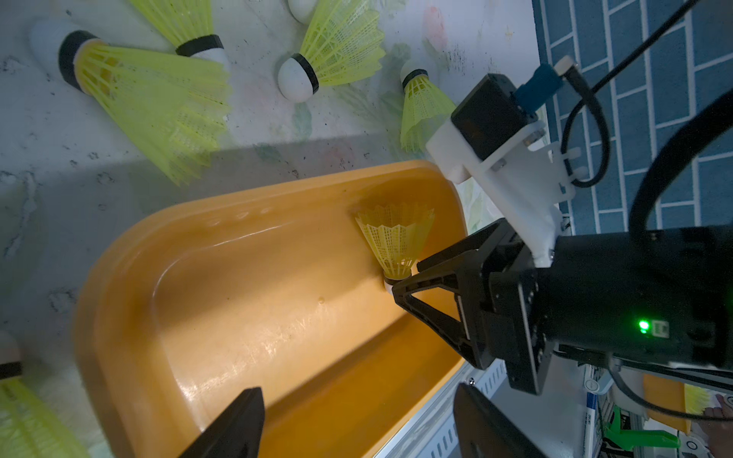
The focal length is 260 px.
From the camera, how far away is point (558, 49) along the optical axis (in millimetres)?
481

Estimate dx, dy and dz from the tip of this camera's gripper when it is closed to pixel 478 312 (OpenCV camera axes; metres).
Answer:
(0.064, -0.015, 0.042)

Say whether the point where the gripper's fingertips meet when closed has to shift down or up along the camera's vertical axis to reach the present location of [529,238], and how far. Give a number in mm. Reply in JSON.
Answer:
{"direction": "up", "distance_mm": 52}

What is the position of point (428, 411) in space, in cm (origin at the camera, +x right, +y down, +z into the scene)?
(7.8, 17.7, 28.7)

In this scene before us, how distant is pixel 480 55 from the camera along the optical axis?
1.189 ft

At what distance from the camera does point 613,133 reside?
0.47 metres

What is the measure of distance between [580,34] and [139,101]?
66.1 centimetres

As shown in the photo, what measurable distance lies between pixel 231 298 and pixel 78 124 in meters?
0.12

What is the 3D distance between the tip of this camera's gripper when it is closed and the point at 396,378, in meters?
0.13

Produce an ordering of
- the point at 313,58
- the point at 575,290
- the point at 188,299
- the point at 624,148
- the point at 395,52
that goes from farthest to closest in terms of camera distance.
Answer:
the point at 624,148, the point at 395,52, the point at 313,58, the point at 188,299, the point at 575,290

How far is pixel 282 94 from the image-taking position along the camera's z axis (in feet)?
0.65

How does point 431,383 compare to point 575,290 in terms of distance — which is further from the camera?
point 431,383

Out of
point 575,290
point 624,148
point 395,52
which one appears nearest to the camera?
point 575,290

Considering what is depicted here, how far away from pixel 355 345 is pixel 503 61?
455 mm

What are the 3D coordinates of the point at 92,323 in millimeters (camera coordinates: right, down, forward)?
(-96, 27, 92)

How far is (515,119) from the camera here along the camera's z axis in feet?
0.40

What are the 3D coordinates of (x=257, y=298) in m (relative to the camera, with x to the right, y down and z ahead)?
(-0.073, 0.038, 0.184)

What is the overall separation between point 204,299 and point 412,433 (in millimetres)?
245

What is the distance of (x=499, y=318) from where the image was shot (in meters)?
0.12

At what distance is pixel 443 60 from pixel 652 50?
1.248 feet

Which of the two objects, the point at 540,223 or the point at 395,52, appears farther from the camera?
the point at 395,52

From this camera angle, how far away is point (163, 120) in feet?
0.41

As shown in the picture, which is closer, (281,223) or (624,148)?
(281,223)

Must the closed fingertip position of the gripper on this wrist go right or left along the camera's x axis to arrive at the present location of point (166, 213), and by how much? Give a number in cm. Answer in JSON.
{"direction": "left", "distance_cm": 7.9}

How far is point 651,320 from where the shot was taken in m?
0.11

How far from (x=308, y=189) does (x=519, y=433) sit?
126 mm

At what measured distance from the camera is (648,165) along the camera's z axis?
45.5cm
